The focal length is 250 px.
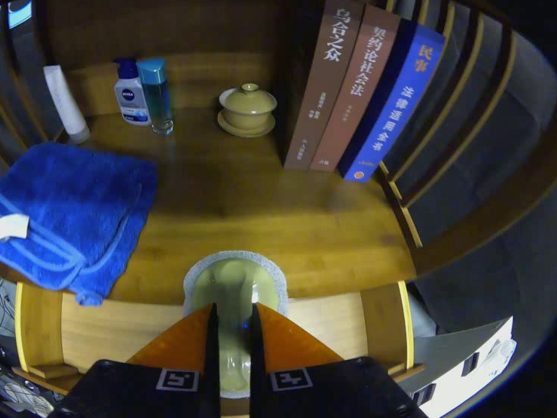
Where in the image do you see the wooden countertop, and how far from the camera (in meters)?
(261,210), 0.288 meters

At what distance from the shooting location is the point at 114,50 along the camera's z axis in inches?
9.11

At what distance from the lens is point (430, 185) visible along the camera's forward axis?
26.0 cm

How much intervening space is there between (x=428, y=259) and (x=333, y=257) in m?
0.123

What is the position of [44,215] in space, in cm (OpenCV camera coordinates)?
(-22.6, 0.9, 16.0)

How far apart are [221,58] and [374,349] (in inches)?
21.77

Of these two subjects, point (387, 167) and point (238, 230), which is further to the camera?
point (387, 167)

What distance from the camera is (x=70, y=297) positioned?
252 millimetres

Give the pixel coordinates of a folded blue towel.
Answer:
(72, 217)

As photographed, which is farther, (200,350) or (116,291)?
(116,291)

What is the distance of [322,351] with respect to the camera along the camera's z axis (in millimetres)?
82

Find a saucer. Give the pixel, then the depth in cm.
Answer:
(247, 133), 34.4 cm

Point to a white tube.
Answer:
(65, 104)

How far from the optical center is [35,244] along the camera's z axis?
153 millimetres

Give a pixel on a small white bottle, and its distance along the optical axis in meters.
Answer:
[131, 93], 0.273 meters

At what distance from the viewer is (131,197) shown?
0.215m

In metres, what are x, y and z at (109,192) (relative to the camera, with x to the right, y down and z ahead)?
(-0.162, -0.018, 0.198)

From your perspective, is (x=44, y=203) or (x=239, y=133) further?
(x=239, y=133)

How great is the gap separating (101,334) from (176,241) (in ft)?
0.721

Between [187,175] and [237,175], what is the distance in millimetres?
65

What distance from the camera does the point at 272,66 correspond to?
1.071 ft

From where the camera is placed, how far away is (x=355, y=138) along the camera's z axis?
29.0cm
